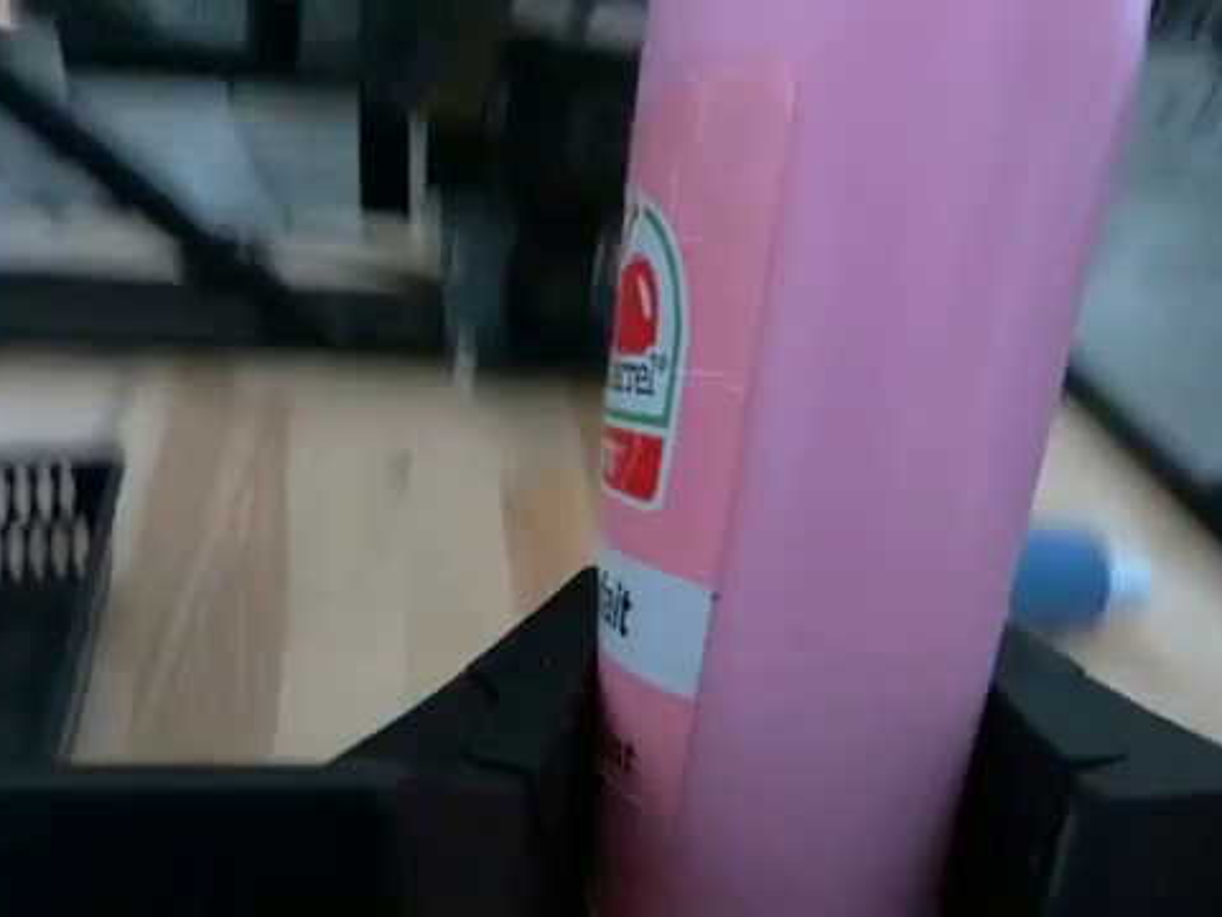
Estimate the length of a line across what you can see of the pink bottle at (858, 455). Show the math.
True size ≈ 3.7 cm
Opposite edges: (606, 429), (1034, 474)
Size in pixels = √((1034 - 606)² + (474 - 429)²) = 430 px
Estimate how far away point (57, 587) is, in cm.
31.3
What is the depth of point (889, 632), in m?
0.066
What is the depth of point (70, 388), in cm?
40.9
